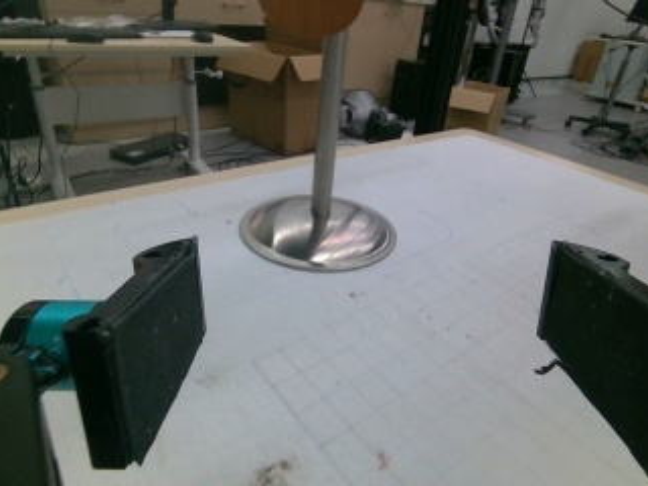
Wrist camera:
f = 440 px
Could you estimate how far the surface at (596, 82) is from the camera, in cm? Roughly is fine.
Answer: 472 centimetres
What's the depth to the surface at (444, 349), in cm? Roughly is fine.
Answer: 30 centimetres
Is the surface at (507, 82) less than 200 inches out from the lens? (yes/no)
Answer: yes
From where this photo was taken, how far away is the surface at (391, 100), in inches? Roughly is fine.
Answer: 134 inches
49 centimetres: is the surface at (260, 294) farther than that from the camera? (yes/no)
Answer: no
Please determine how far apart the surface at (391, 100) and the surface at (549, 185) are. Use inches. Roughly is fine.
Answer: 119 inches
